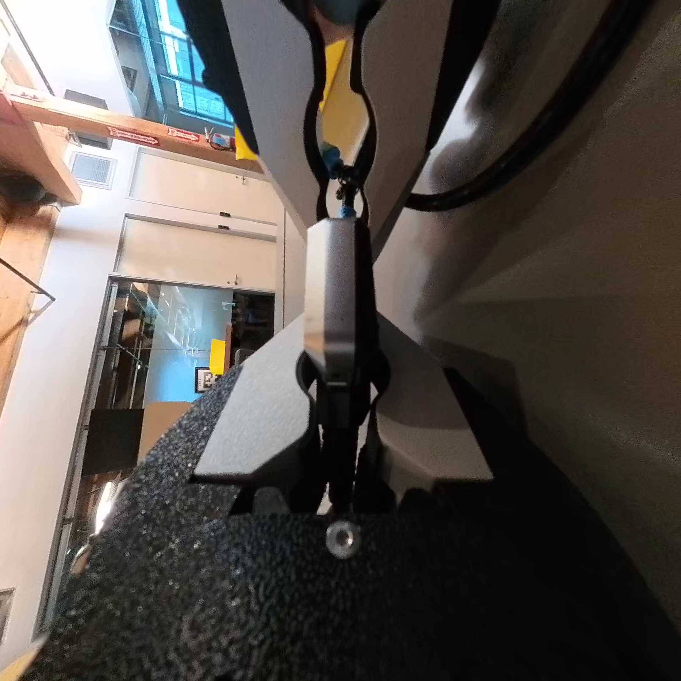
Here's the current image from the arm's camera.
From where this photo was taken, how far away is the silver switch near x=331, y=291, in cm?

Approx. 7.0 centimeters

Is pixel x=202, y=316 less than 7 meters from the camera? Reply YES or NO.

YES

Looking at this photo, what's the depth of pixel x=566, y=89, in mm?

Approx. 76 millimeters

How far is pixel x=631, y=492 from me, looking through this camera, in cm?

Approx. 6.2 centimeters

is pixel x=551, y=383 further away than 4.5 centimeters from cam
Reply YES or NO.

YES

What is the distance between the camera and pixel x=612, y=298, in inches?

Approx. 2.6 inches

